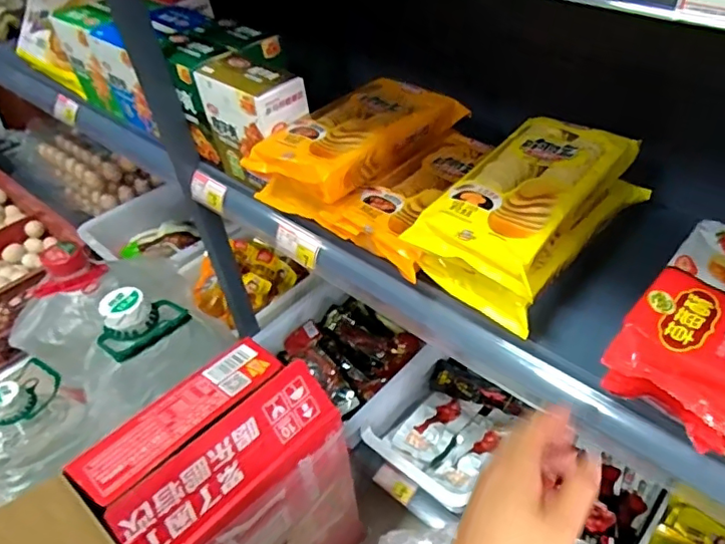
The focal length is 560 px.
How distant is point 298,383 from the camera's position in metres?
0.66

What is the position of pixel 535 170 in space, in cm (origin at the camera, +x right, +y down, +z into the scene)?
(17.2, -10.1, 54.0)

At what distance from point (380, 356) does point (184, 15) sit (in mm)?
631

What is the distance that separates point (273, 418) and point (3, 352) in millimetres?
949

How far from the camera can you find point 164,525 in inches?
22.65

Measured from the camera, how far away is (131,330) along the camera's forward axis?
0.78 meters

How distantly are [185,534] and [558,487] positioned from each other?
41.2 centimetres

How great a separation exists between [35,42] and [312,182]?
2.922ft

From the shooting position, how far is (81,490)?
63.9 centimetres

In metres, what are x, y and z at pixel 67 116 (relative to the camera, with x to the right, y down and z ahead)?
(-0.532, -0.281, 1.065)

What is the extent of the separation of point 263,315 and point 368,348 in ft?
0.67

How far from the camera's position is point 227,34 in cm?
75.3

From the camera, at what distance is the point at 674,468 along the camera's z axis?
0.44 meters

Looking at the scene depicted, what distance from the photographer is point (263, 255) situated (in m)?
1.18

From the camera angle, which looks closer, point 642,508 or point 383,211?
point 383,211

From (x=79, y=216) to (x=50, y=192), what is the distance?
0.402 ft

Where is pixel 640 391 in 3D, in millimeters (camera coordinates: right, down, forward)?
(216, 93, 419)

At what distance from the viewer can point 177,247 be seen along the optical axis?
1281 millimetres

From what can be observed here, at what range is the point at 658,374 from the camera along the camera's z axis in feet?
1.24

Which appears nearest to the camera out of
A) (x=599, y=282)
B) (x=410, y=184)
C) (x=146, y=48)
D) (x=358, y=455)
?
(x=599, y=282)

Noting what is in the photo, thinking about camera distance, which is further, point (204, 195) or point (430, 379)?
point (430, 379)

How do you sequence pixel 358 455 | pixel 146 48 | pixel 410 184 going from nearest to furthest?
1. pixel 410 184
2. pixel 146 48
3. pixel 358 455

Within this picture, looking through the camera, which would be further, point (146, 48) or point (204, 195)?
point (204, 195)
